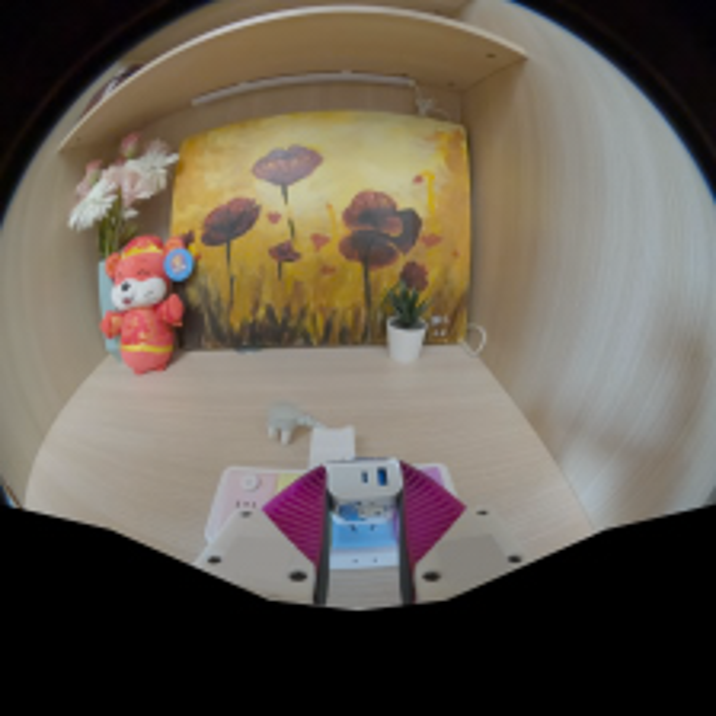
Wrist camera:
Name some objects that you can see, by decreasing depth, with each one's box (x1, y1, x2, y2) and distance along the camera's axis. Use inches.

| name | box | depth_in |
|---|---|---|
| potted green plant | [384, 262, 432, 364] | 15.7 |
| yellow flower painting | [173, 112, 470, 348] | 14.8 |
| red plush toy | [99, 237, 185, 374] | 13.2 |
| white power plug | [268, 403, 323, 444] | 10.0 |
| pastel power strip | [205, 463, 457, 543] | 7.3 |

